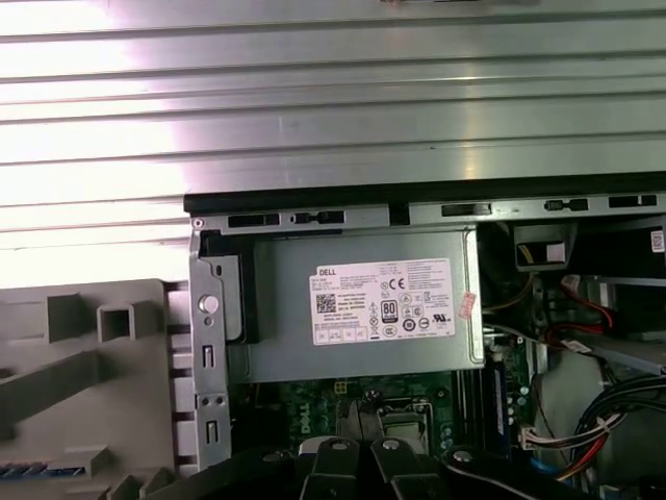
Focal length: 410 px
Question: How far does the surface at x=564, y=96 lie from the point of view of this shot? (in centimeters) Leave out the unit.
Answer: 39.2

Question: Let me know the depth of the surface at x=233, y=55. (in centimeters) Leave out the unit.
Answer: 38.5

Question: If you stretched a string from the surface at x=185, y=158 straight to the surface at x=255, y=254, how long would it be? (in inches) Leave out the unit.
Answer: 8.2

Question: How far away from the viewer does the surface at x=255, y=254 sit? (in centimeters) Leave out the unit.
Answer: 21.9

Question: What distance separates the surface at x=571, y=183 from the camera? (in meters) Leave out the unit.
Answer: 0.217

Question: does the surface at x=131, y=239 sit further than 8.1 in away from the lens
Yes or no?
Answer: yes

